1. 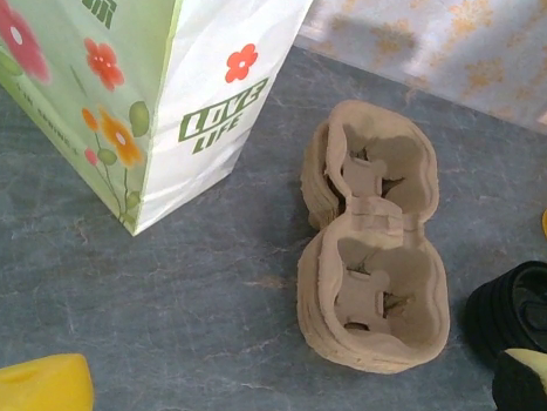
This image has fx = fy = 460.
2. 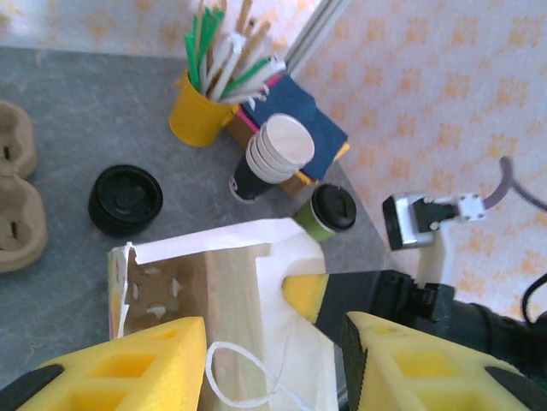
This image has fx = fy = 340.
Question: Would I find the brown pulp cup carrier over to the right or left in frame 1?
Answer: Right.

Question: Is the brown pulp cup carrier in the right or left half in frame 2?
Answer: Left.

